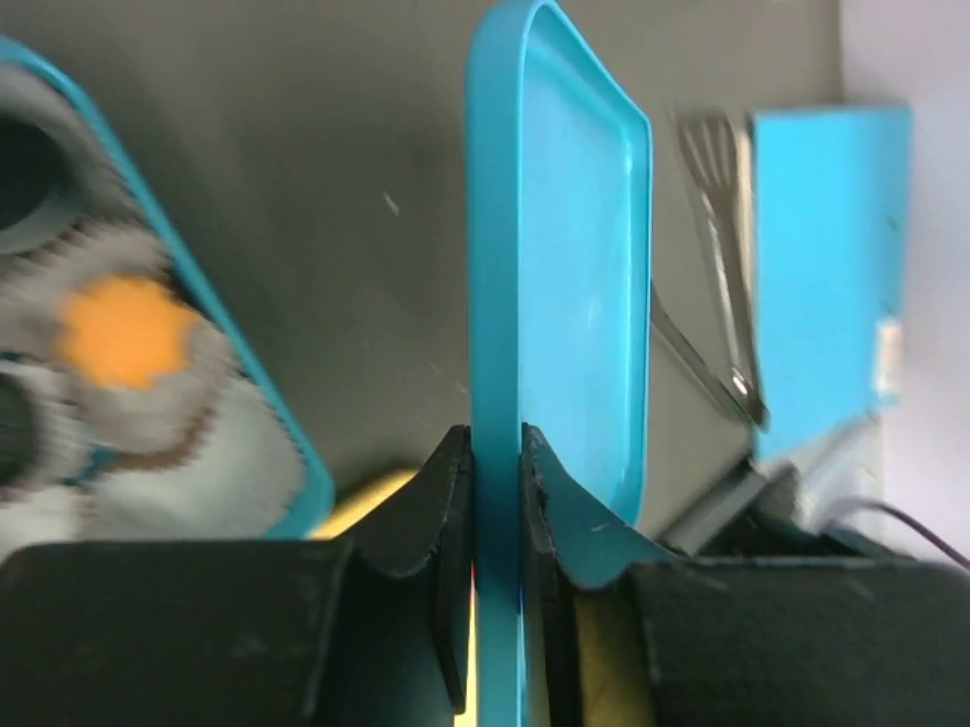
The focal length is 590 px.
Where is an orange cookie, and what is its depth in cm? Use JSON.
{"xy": [129, 333], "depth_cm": 21.4}
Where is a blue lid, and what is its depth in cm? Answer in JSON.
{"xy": [561, 227], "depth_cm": 18.1}
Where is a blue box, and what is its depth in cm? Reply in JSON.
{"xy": [288, 455], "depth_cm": 25.0}
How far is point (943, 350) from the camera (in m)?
0.64
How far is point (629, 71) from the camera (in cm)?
38.5
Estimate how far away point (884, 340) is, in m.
0.64
